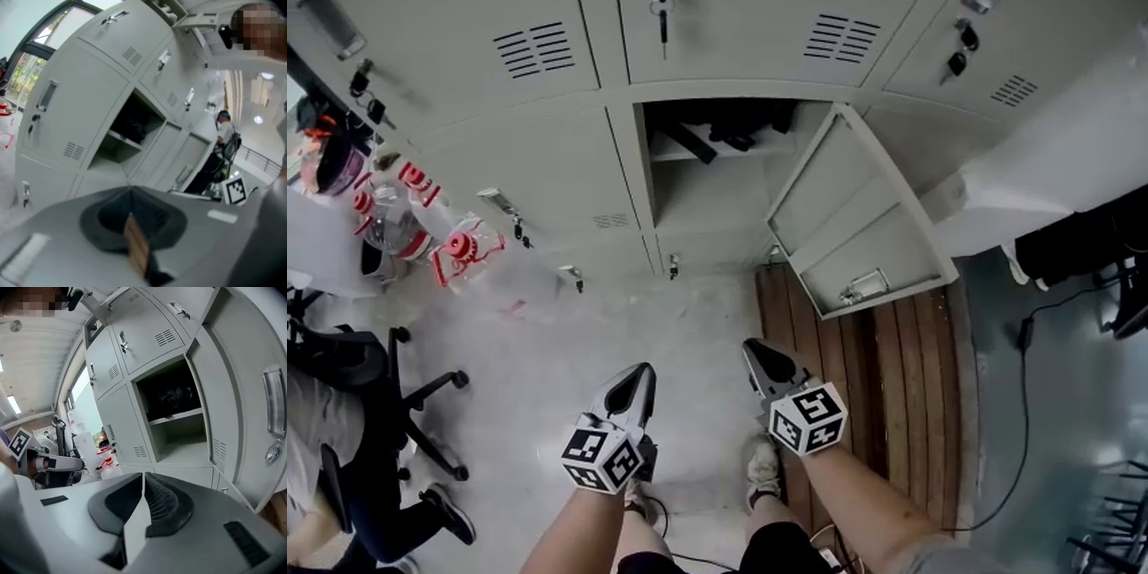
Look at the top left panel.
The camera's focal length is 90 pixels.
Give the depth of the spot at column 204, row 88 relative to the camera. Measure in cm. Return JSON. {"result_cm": 60.3}
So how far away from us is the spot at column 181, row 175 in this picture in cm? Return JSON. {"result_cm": 40.5}
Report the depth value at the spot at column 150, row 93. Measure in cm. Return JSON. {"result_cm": 37.1}
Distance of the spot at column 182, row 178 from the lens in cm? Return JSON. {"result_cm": 39.9}
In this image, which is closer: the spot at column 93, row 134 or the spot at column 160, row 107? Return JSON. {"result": "spot at column 93, row 134"}
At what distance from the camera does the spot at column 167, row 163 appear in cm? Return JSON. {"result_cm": 42.8}
